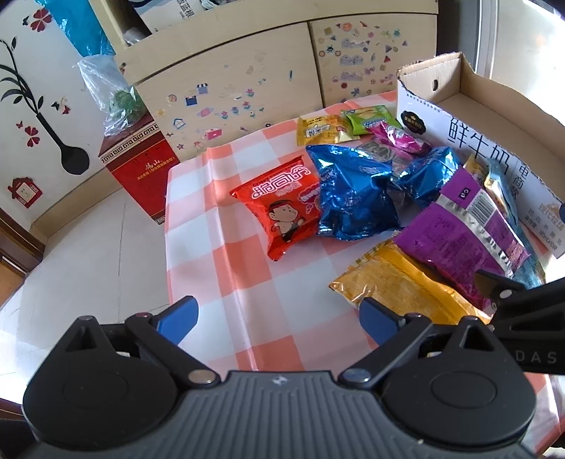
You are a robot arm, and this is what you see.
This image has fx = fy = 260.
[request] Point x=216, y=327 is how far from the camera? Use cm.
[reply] Maybe 22.4 cm.
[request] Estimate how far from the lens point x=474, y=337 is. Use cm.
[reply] The depth is 7.1 cm.
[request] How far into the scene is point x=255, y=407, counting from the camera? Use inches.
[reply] 1.9 in from the camera.
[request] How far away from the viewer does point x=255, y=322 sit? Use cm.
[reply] 21.9 cm.
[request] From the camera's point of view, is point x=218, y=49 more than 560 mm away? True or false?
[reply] False.
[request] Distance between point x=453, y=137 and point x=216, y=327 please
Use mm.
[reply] They're about 320 mm apart.
